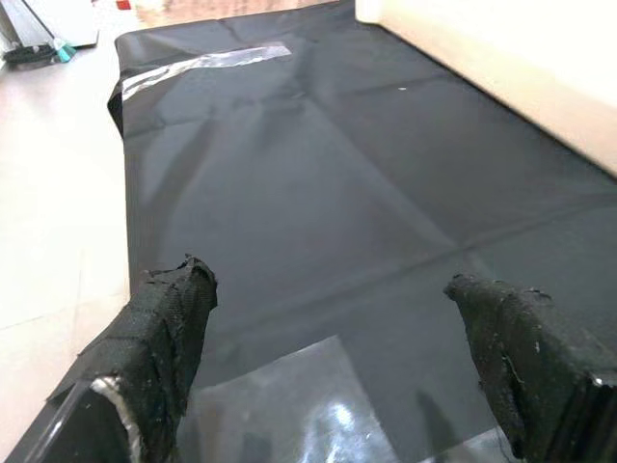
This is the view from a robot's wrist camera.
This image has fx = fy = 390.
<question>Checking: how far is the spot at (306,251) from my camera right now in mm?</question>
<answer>208</answer>
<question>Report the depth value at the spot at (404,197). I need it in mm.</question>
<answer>237</answer>
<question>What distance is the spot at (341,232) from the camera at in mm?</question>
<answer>216</answer>
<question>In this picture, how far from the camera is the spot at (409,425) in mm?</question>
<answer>150</answer>
